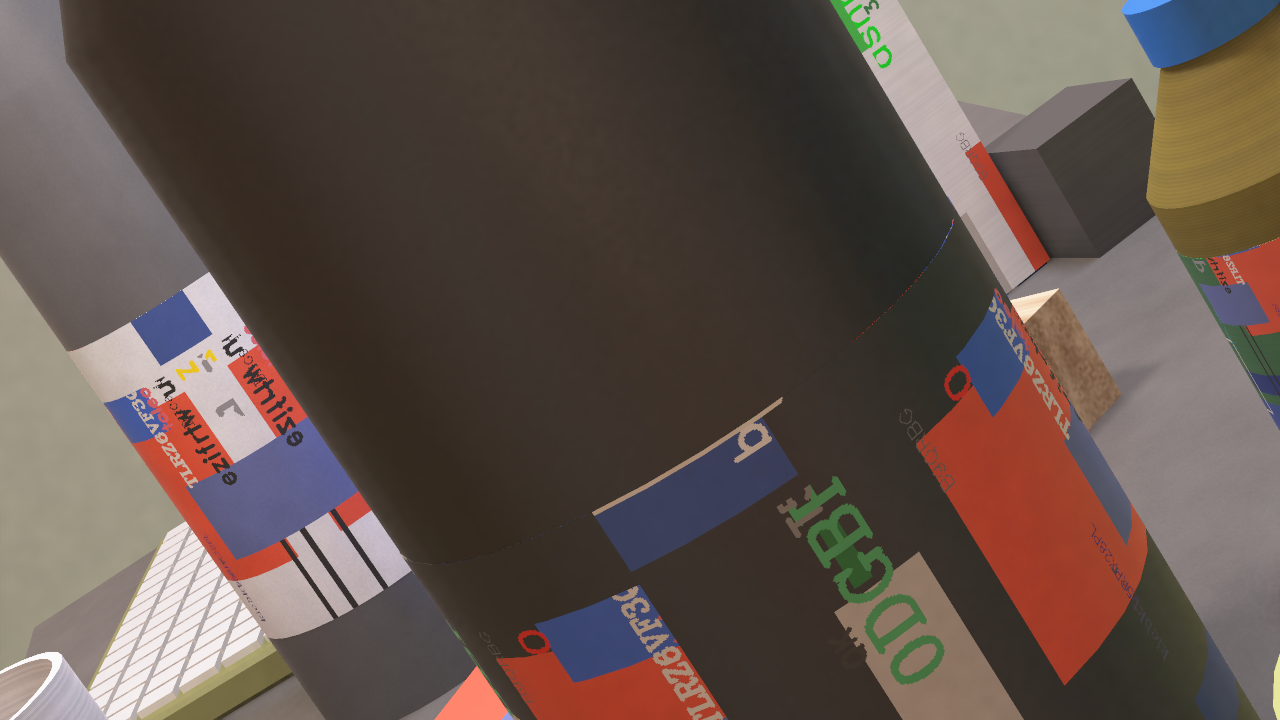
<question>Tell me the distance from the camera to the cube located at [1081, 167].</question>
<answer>approximately 815 millimeters</answer>
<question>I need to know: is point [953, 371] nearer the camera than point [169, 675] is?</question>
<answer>yes</answer>
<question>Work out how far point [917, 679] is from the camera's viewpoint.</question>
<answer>approximately 304 millimeters</answer>
